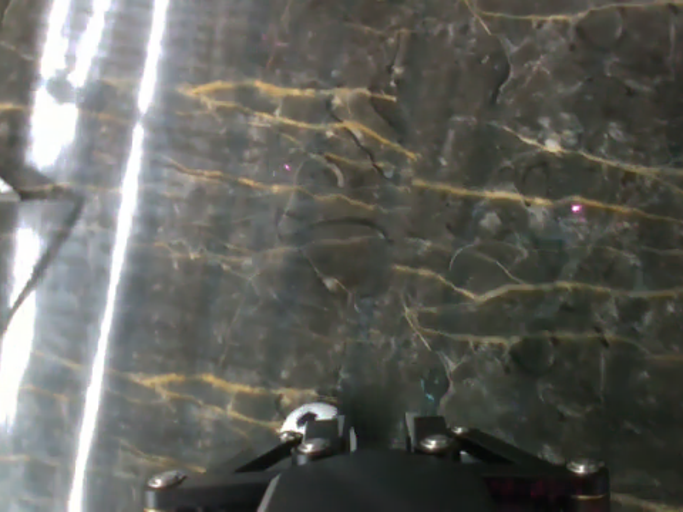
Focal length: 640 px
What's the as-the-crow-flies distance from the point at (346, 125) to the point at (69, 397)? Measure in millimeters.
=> It comes to 204 millimetres.
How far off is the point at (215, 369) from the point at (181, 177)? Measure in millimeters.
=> They're about 98 millimetres apart.
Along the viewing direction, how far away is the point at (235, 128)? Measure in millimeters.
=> I'd say 319 millimetres.
